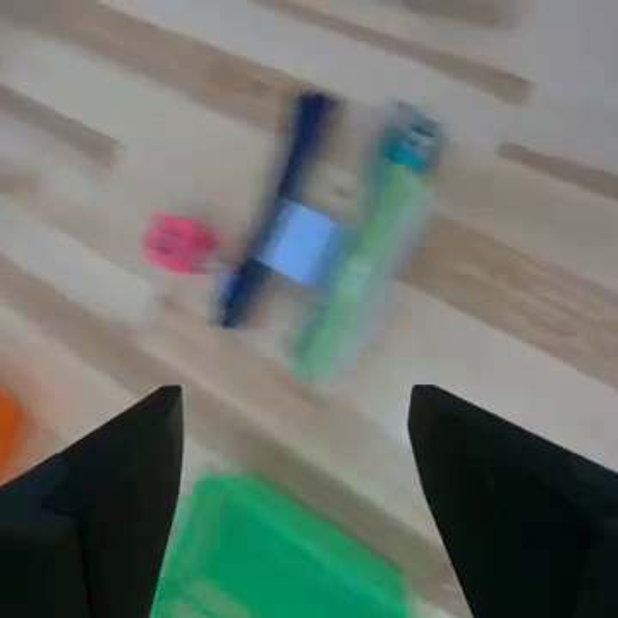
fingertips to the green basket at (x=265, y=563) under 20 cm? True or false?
False.
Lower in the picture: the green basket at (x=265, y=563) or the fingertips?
The green basket at (x=265, y=563).
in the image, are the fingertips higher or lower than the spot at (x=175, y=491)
Higher.
